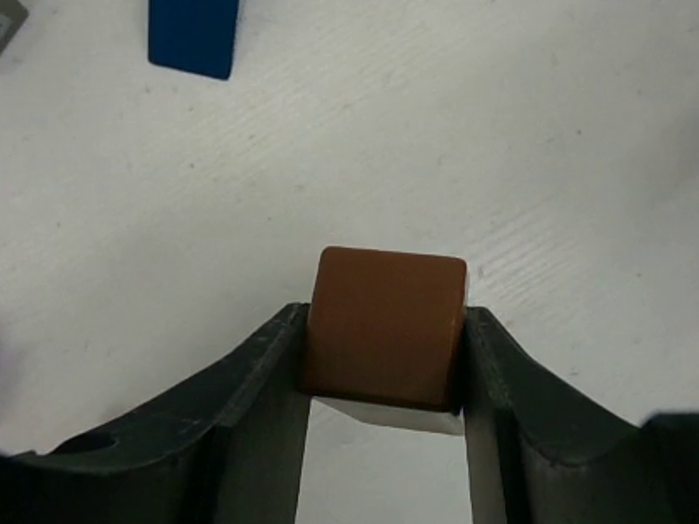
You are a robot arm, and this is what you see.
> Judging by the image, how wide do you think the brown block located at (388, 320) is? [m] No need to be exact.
0.03 m
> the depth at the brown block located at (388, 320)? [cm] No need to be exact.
13 cm
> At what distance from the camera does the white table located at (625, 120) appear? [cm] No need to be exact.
28 cm
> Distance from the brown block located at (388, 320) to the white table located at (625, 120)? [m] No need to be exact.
0.19 m
